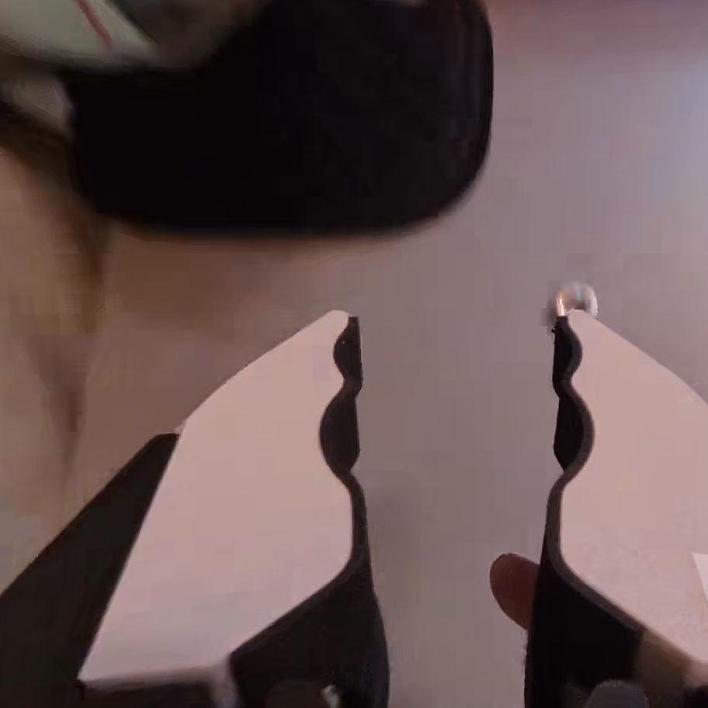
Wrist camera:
Does the spot at (584, 663) lie farther from the camera than the spot at (69, 407)? Yes or no? no
How far is it from the spot at (69, 407) over to the spot at (442, 588) (millimetres)? 175
Estimate the distance between the camera and the spot at (485, 223). [millimetres] 256
Along the viewing direction, how far away is the spot at (557, 12) (millimetres)? 265
Estimate the distance between the camera and the spot at (442, 588). [millimetres] 234
Using depth, how far is the spot at (485, 223) from the spot at (557, 12) (millimetres)? 102
Depth to the spot at (374, 151), please. [millimetres] 256
Give me the depth of the spot at (265, 132). [millimetres] 270
